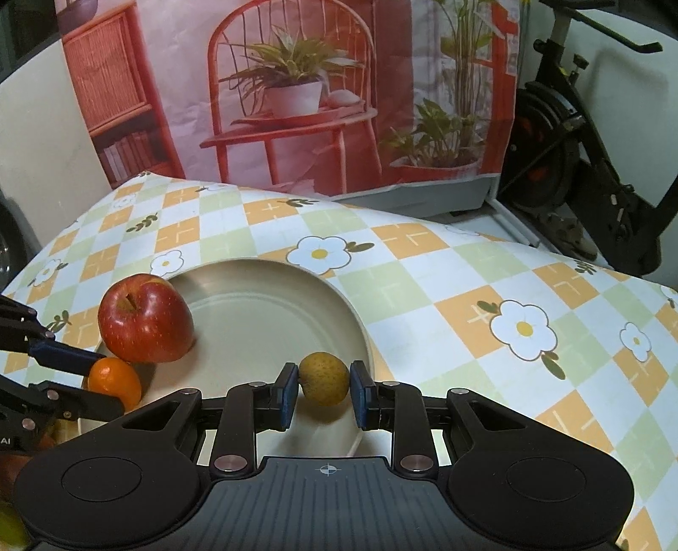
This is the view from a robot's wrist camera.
From the lens, the cream plate at (263, 297) is about 233 mm away.
The estimated depth of the red apple at (146, 318) from the camera is 170 mm.
Comparing the printed backdrop at (297, 98) with the small yellow-brown fruit at (324, 378), the nearer to the camera is the small yellow-brown fruit.
From pixel (384, 67) to the printed backdrop at (297, 98) it is 246 mm.
The real-world distance between the cream plate at (263, 297) and the small yellow-brown fruit at (324, 378) is approximately 111 mm.
